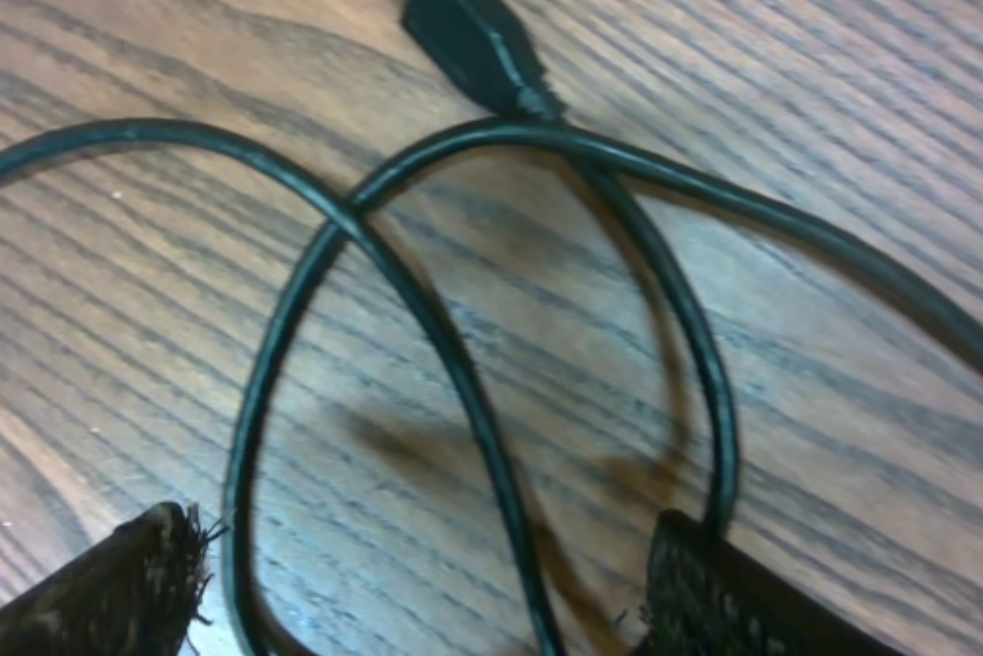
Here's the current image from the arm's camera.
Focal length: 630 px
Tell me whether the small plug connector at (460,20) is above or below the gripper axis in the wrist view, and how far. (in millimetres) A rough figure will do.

up: 71 millimeters

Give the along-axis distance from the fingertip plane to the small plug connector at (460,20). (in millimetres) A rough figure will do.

about 53 millimeters

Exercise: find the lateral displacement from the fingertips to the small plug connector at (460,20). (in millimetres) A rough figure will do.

right: 5 millimeters

